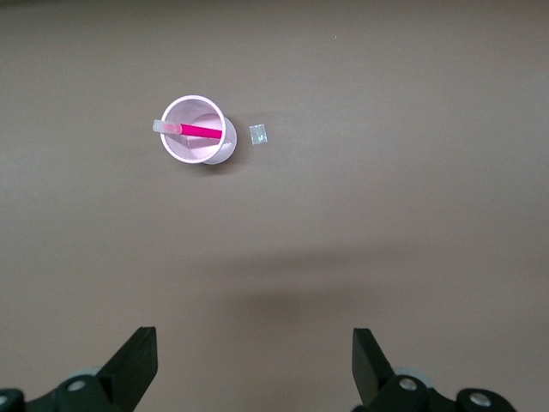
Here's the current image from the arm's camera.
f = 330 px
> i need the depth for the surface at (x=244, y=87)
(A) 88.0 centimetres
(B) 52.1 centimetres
(B)
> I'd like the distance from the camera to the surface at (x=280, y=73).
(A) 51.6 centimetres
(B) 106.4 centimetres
(A)
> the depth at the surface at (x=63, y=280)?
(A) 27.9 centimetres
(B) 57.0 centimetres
(B)
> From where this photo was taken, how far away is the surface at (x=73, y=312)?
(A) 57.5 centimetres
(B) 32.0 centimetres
(A)
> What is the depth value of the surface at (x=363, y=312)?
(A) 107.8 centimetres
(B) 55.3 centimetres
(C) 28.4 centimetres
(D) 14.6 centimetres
(B)
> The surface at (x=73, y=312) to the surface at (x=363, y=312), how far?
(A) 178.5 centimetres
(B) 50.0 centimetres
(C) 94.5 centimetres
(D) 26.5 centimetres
(B)
